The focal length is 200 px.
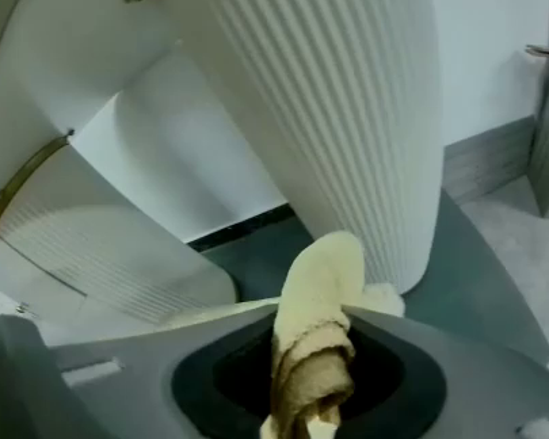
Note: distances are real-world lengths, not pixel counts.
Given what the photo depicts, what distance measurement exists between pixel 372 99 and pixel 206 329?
0.177m

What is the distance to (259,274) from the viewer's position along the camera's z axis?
2.542 feet

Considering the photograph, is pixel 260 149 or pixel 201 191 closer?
pixel 260 149

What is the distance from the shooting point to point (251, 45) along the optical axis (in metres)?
0.116

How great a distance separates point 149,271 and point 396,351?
22.01 inches

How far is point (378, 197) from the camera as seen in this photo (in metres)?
0.210

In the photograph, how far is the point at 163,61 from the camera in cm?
43.9

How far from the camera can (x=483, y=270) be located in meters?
0.376

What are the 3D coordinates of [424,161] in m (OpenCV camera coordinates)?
(0.165, -0.063, 0.182)

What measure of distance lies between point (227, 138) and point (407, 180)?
551 millimetres

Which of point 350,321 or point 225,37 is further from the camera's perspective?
point 225,37

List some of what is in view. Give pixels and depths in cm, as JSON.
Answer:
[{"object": "pale yellow towel-like cloth", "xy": [315, 367], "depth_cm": 7.4}]

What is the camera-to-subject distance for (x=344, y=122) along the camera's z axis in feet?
0.484

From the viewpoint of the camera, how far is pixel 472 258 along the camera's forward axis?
0.409m

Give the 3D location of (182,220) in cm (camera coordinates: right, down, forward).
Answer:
(-39.7, 0.6, 86.8)

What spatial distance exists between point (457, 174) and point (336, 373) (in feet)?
3.209

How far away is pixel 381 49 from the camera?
0.101 meters

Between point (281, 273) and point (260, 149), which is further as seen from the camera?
point (281, 273)
